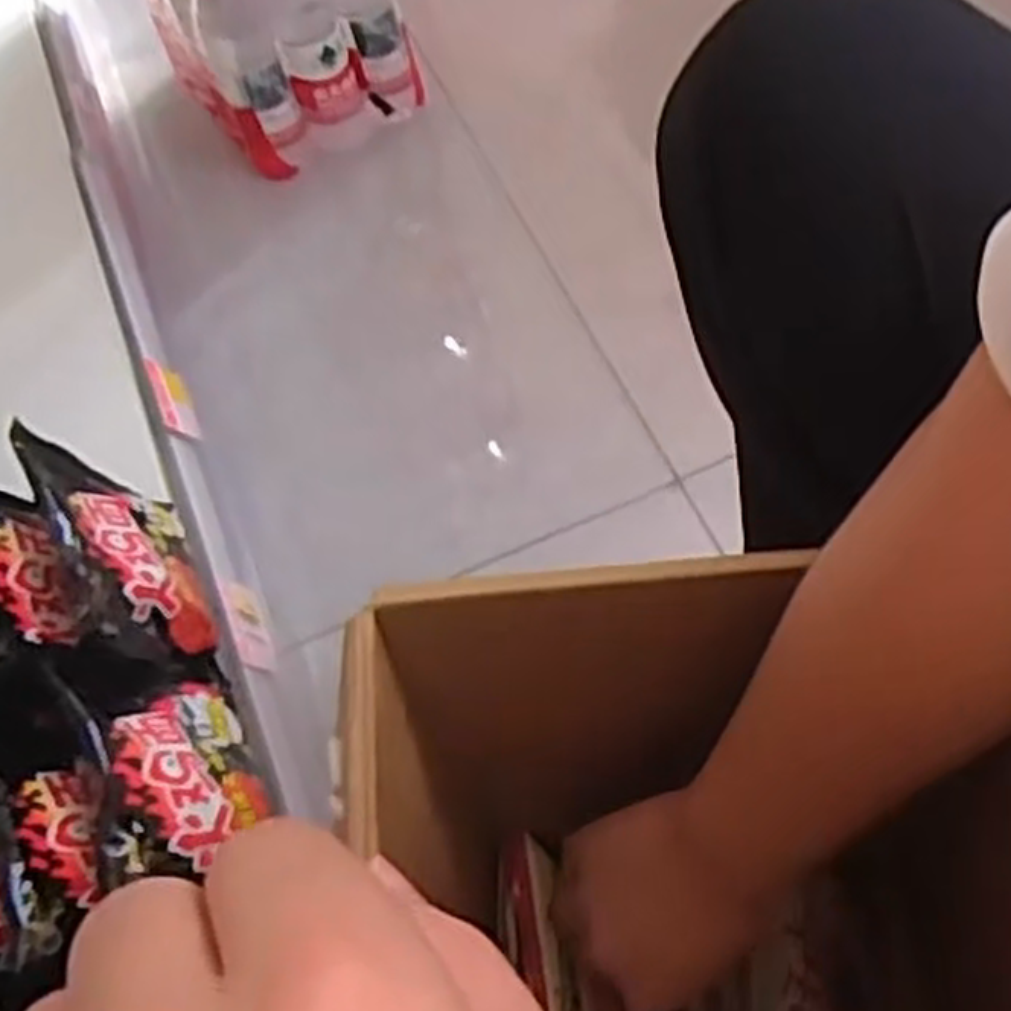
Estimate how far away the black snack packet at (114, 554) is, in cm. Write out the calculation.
Opposite edges: (11, 427), (218, 642)
True size ~ 17.4 cm
Size in pixels = sqrt((218 - 11)**2 + (642 - 427)**2) = 298 px
Focal length ~ 1210 px
Depth = focal length * true size / size in pixels = 1210 * 17.4 / 298 = 70.7 cm
